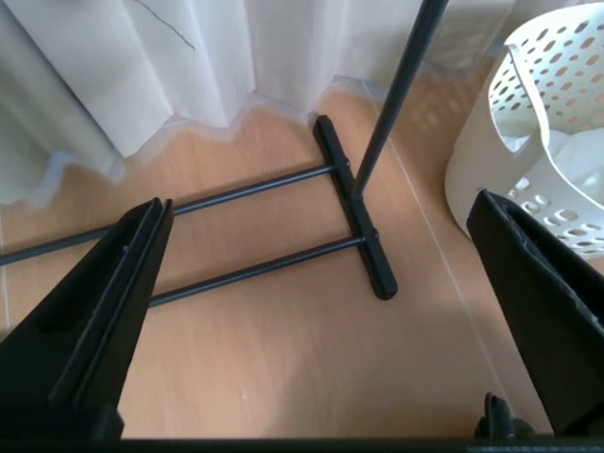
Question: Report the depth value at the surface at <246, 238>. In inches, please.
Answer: 32 inches

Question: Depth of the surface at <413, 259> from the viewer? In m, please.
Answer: 0.82 meters

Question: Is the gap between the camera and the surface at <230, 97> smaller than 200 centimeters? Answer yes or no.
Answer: yes

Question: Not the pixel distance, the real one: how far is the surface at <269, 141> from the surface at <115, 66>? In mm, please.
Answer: 358 millimeters

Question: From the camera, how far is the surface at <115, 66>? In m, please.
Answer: 0.63 meters

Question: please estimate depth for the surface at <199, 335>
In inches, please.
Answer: 30 inches

